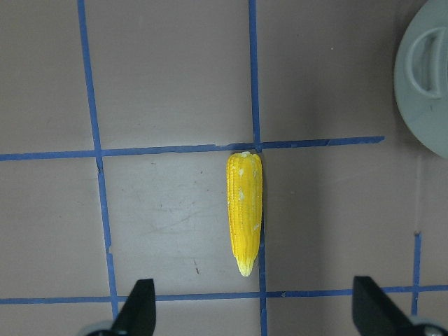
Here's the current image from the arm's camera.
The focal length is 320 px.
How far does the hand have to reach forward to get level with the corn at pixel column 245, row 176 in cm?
27.4
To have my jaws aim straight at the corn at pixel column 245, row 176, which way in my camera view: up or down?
up
